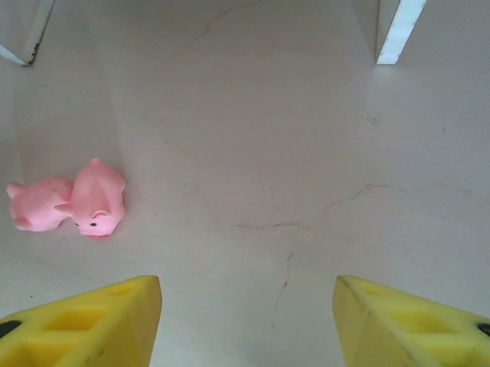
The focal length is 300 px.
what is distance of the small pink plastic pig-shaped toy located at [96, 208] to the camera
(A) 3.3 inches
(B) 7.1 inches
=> (B)
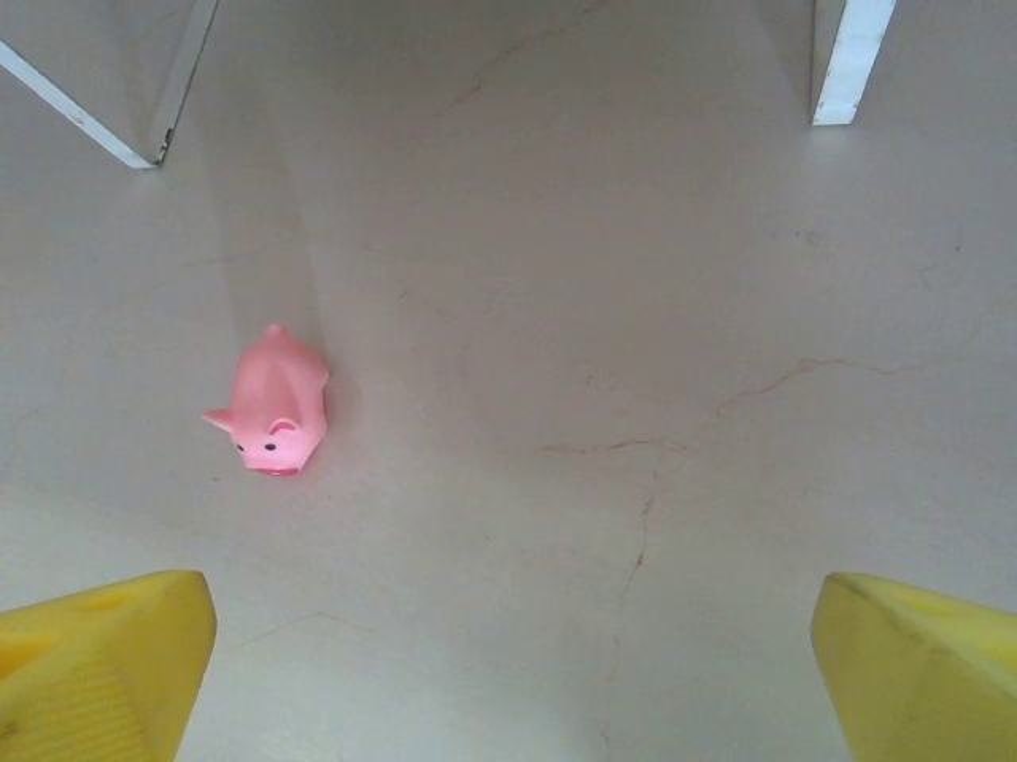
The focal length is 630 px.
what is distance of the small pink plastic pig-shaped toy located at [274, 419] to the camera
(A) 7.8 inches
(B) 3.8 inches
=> (A)
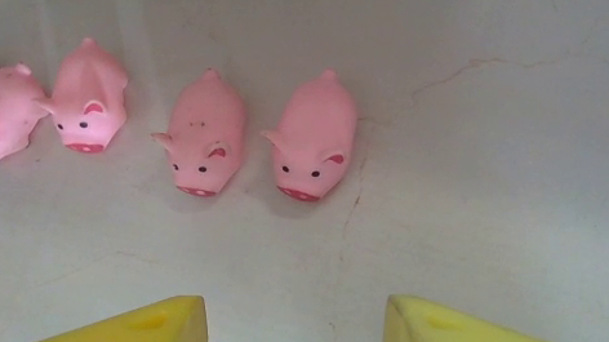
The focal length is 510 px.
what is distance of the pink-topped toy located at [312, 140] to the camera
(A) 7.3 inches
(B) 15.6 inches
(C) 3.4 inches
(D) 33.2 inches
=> (A)
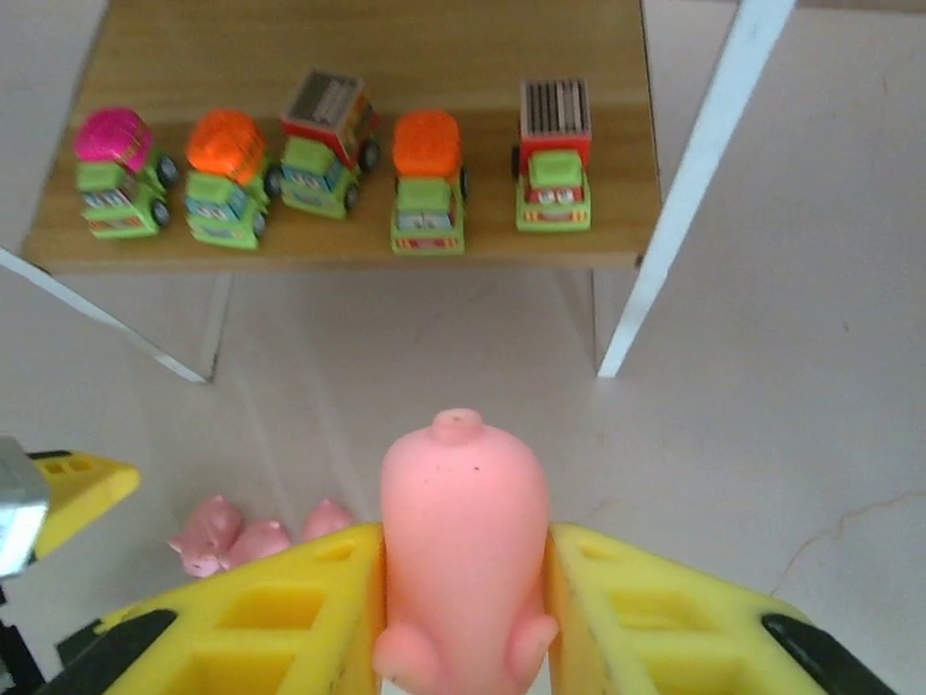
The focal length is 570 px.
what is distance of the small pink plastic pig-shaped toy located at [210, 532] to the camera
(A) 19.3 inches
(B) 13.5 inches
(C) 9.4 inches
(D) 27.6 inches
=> (B)
